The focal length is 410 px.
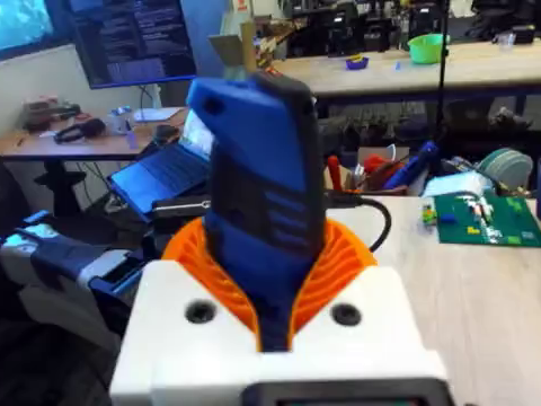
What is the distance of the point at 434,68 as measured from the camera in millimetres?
2198

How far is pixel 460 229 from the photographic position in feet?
2.400

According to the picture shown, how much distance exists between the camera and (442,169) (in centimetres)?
107.1

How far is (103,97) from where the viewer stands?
9.218ft

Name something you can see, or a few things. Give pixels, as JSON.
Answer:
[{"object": "barrel", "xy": [262, 186]}]

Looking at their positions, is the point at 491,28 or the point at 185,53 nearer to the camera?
the point at 185,53

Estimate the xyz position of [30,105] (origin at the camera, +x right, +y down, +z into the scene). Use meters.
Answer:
(-1.291, -0.527, 2.182)

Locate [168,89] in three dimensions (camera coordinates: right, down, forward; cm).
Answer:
(-56.2, -62.5, 224.7)

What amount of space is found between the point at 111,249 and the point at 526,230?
662mm

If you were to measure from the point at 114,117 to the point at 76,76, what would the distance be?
113.1 cm

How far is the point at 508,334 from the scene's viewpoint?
1.734 ft

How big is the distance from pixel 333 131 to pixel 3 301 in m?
2.245

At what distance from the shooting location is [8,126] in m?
2.178

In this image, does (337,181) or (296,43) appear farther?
(296,43)

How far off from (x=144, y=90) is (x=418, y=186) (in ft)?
5.081

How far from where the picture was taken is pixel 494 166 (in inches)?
40.45

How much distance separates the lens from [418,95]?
78.46 inches

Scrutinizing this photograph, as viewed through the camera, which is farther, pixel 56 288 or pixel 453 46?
pixel 453 46
